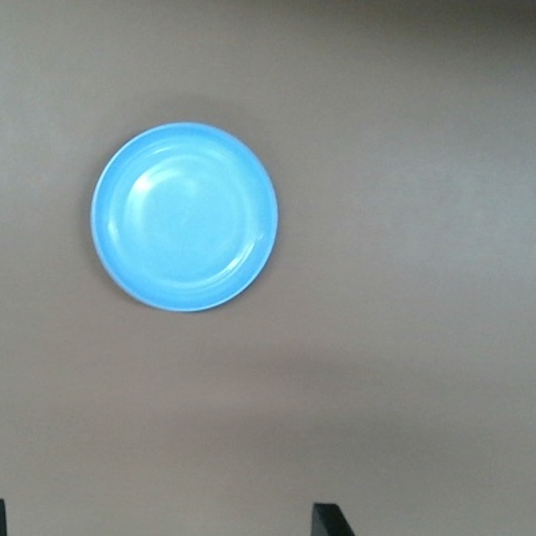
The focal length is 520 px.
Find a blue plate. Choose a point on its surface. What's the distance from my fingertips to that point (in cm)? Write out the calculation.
Where the fingertips would meet: at (163, 512), depth ~ 16.4 cm
Blue plate: at (184, 217), depth ~ 57.5 cm
Ahead = object depth - fingertip depth = 57.5 - 16.4 = 41.1 cm
Right of the fingertips ~ -0.4 cm
Down from the fingertips ~ -17.7 cm
Straight-line distance = sqrt(ahead**2 + right**2 + down**2) = sqrt(41.1**2 + (-0.4)**2 + (-17.7)**2) = 44.8 cm
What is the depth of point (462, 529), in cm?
68.7
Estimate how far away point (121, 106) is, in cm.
55.4
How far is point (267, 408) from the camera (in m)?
0.633
